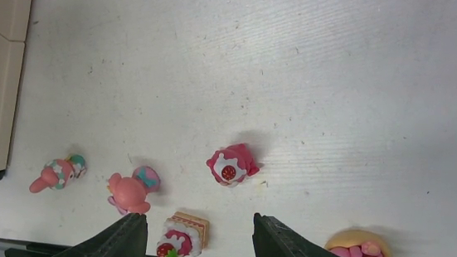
Would moving the gripper 78 mm in its pointing direction leave it still before the figurine at pixel (129, 191)? True or false?
true
Would moving the gripper 44 mm in its pointing direction leave it still before the strawberry cake toy at pixel (232, 164)? True or false?
true
Do I correct left or right to get aligned with the strawberry cake toy at pixel (232, 164)?
right
Please report the left/right offset of the figurine at pixel (129, 191) from the gripper.
left by 80 mm
